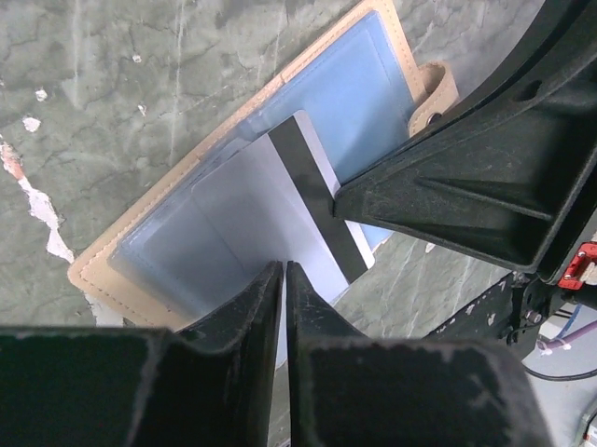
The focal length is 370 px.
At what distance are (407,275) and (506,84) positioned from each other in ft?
0.400

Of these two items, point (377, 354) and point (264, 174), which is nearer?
point (377, 354)

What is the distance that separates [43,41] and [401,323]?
0.224 metres

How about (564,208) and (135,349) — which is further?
(564,208)

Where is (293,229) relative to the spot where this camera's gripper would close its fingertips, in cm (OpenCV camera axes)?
(-0.3, -1.7, 0.3)

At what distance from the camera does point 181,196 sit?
131 mm

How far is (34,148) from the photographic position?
106 mm

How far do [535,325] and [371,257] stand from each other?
0.838ft

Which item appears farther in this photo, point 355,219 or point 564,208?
point 355,219

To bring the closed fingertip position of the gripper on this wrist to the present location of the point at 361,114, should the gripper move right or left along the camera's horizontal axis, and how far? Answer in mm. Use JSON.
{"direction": "right", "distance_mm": 27}

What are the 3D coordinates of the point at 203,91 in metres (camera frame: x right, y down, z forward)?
(-0.032, -0.046, 0.126)

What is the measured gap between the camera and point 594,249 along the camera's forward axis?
123 millimetres

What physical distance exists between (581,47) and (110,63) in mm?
140

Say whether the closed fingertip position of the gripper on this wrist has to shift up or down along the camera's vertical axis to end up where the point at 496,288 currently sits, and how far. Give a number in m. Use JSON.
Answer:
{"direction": "down", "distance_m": 0.031}

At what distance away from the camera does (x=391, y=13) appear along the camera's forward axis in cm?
15.6

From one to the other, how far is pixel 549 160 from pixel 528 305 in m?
0.232

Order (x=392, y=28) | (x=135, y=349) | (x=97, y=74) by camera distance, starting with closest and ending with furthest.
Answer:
(x=135, y=349) → (x=97, y=74) → (x=392, y=28)

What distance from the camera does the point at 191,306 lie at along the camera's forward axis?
0.465 ft

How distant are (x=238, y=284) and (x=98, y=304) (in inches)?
2.00

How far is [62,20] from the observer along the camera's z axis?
10.0 cm

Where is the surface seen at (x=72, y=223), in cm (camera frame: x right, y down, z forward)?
(-7.3, -0.1, 11.7)

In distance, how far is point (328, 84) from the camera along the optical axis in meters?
0.149

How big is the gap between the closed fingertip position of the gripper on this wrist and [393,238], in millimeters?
76

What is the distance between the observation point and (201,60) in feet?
0.401

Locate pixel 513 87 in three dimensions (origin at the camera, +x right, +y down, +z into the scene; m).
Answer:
(0.073, -0.047, 0.123)

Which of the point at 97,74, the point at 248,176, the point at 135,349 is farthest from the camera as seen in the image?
the point at 248,176

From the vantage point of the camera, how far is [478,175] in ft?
0.453
